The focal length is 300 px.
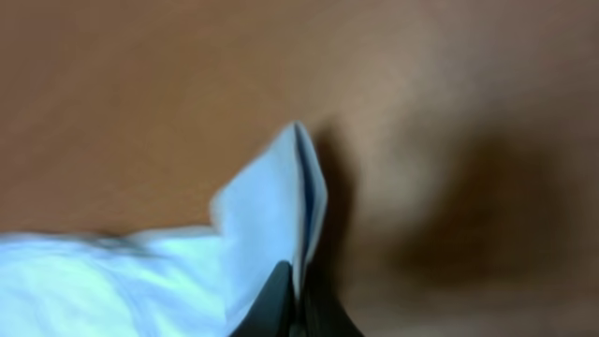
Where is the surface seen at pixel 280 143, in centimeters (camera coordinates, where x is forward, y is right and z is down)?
(12.2, -0.7, -0.9)

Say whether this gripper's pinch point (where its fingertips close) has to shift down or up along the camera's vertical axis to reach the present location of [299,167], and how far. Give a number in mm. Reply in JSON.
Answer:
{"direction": "up", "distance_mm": 35}

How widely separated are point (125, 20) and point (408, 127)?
0.493 feet

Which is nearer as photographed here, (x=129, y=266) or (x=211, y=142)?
(x=211, y=142)

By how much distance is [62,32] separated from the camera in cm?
17.8

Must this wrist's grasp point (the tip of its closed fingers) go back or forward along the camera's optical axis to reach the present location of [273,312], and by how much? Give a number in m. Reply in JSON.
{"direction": "back", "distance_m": 0.032}

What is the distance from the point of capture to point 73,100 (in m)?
0.177

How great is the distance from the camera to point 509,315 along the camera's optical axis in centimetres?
9.3

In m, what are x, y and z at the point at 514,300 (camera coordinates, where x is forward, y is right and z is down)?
(0.093, 0.067, 0.041)

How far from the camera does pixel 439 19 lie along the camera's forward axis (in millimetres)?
97

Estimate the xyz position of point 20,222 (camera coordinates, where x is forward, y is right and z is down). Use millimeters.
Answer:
(208, -191, 38)

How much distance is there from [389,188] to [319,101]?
41 mm

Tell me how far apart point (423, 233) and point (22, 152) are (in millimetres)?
249

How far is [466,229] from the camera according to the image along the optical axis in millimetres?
97

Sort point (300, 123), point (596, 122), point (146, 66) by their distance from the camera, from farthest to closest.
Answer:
point (146, 66)
point (300, 123)
point (596, 122)

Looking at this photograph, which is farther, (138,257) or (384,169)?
(138,257)

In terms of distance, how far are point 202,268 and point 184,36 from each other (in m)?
0.108

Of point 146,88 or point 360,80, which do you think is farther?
point 146,88

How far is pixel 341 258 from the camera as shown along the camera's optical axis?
0.377 ft

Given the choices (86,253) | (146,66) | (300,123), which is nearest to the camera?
(300,123)

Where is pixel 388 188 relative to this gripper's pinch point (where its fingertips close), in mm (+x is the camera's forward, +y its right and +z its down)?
(12, 33, -27)

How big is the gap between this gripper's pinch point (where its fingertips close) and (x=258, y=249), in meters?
0.037

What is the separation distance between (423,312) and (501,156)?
0.189 ft

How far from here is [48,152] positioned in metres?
0.190

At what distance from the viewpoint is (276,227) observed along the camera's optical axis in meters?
0.125

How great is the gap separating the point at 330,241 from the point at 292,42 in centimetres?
7.9

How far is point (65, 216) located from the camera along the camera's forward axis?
0.186 metres
